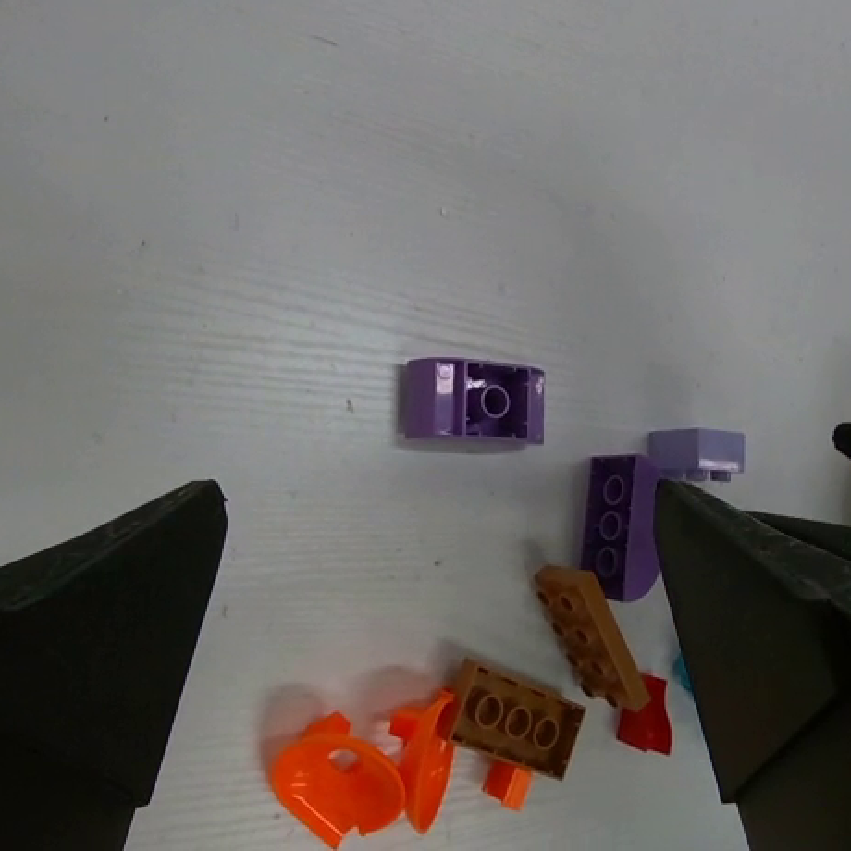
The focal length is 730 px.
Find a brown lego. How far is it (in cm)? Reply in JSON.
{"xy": [594, 646], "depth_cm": 30.2}
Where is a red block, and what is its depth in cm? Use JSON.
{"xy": [644, 729], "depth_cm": 32.7}
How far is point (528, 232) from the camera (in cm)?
33.2
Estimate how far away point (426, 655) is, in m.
0.290
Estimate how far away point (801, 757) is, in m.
0.087
